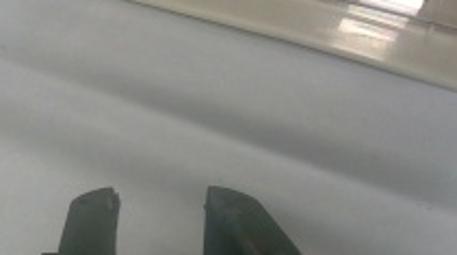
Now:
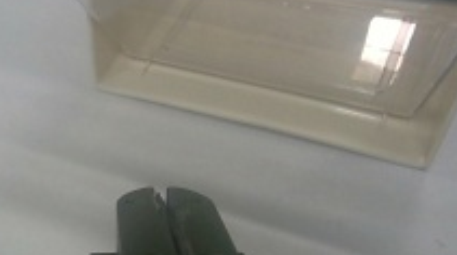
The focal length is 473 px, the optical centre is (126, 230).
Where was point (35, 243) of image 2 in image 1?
out of view
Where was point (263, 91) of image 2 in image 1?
out of view
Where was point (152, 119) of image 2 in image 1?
[144, 25]
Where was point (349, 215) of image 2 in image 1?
[386, 146]
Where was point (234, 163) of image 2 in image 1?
[245, 80]
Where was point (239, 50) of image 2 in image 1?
out of view
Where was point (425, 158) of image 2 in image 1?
out of view
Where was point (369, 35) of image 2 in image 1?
out of view
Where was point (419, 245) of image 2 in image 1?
out of view
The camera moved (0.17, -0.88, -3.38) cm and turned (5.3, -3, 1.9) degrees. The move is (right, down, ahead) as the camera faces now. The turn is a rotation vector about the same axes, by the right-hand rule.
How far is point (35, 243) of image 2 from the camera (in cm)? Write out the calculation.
Match in image 1: out of view, so can't triangulate
Depth by eye: about 17.8 cm
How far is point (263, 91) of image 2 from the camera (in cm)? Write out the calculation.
Match in image 1: out of view, so can't triangulate
Depth by eye: about 19.7 cm
